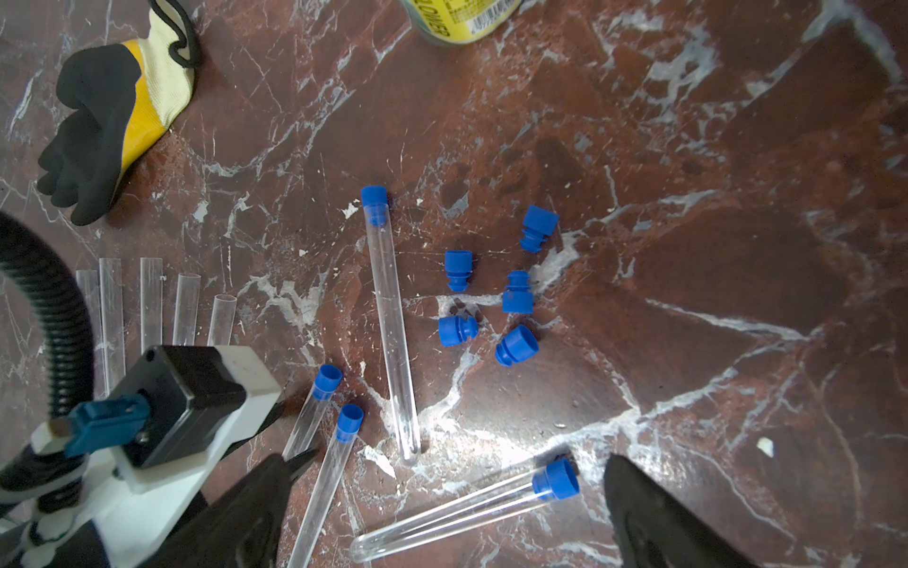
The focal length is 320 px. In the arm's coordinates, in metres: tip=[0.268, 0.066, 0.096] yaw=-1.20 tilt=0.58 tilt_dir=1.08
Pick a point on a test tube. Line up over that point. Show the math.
Test tube: at (531, 490)
Going straight down, the gripper lands at: (508, 377)
Error right in the image ≈ 0.013 m
Error up in the image ≈ -0.058 m
Image right, in the arm's axes = (cos(yaw), sin(yaw)) = (cos(-1.20), sin(-1.20)) = (0.362, -0.932)
Image up, in the arm's axes = (-sin(yaw), cos(yaw)) = (0.932, 0.362)
Move = error right · image right + error up · image up = 0.013 · (0.362, -0.932) + (-0.058) · (0.932, 0.362) = (-0.049, -0.033) m
Goal = tip + move = (0.268, 0.066) + (-0.049, -0.033) = (0.219, 0.033) m
Distance to move = √((-0.049)² + (-0.033)²) = 0.059 m
Lined up before moving (within 0.02 m)? 0.059 ≥ 0.02, so no
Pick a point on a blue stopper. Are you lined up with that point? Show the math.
Blue stopper: at (518, 346)
Going straight down, the gripper lands at: (508, 377)
Error right in the image ≈ 0.008 m
Error up in the image ≈ 0.020 m
Image right, in the arm's axes = (cos(yaw), sin(yaw)) = (cos(-1.20), sin(-1.20)) = (0.362, -0.932)
Image up, in the arm's axes = (-sin(yaw), cos(yaw)) = (0.932, 0.362)
Move = error right · image right + error up · image up = 0.008 · (0.362, -0.932) + 0.020 · (0.932, 0.362) = (0.022, 0.000) m
Goal = tip + move = (0.268, 0.066) + (0.022, 0.000) = (0.290, 0.066) m
Distance to move = √(0.022² + 0.000²) = 0.022 m
Lined up (within 0.02 m)? 0.022 ≥ 0.02, so no
